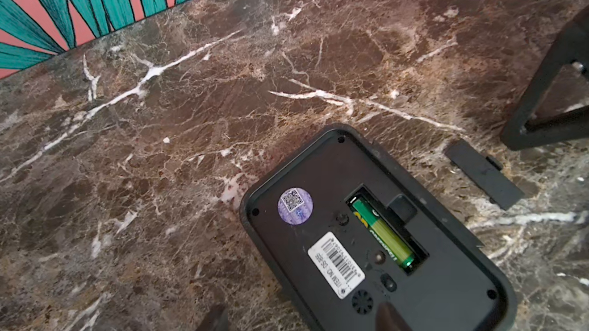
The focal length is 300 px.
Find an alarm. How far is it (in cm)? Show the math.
Pixel: (448, 305)
Edges: (300, 314), (448, 211)
Span in pixels = sqrt((448 - 300)**2 + (314 - 211)**2) = 180 px
Real span ~ 10.3 cm
Distance from the camera = focal length * real span / span in pixels = 300 * 10.3 / 180 = 17.2 cm
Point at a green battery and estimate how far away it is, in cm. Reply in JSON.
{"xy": [382, 234], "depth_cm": 18.9}
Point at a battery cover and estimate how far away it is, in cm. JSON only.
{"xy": [483, 173], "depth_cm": 22.6}
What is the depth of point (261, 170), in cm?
25.3
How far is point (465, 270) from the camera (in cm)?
16.8
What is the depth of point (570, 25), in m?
0.165
